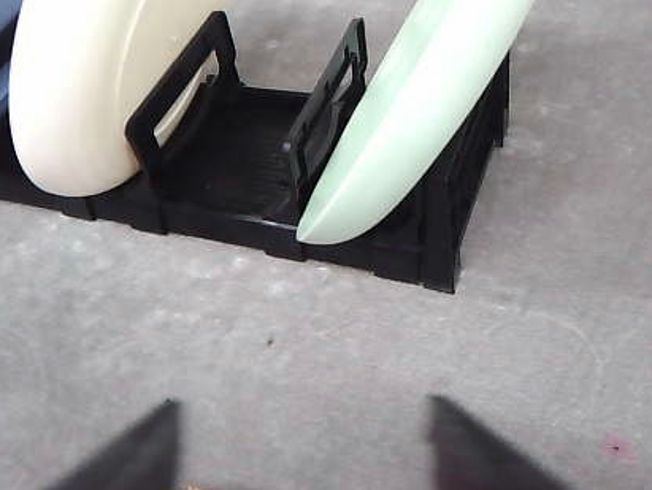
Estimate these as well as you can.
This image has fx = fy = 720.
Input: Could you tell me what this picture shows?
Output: A black rack holding a cream dish and a pale green dish stands on a mottled grey surface, with two dark gripper tips at the bottom edge.
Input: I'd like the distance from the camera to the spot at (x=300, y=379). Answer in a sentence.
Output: Relative to the camera, the spot at (x=300, y=379) sits at a depth of 337 mm.
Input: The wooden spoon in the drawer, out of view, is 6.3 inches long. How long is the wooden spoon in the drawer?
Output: 6.3 inches
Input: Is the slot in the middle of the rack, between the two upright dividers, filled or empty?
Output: Empty
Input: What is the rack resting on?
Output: A mottled grey surface
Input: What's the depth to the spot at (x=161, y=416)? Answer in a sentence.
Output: The spot at (x=161, y=416) sits 118 mm from the camera.
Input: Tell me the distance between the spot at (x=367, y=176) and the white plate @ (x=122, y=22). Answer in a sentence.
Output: A straight line from the spot at (x=367, y=176) to the white plate @ (x=122, y=22) would be 137 mm long.
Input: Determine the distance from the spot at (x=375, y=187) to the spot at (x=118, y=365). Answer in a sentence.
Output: The real-world distance between the spot at (x=375, y=187) and the spot at (x=118, y=365) is approximately 176 mm.
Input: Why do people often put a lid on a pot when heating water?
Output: A lid traps heat, so the water boils sooner.
